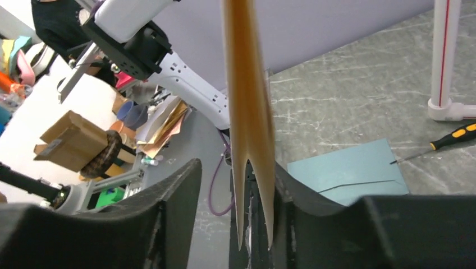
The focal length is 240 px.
Projected onto the approach axis, the distance from the fingertips to the small white cylinder near (443,75) comes to 23.1 centimeters.
Taken left-right from the claw, the small white cylinder near (443,75) is located 31.9 centimeters right.
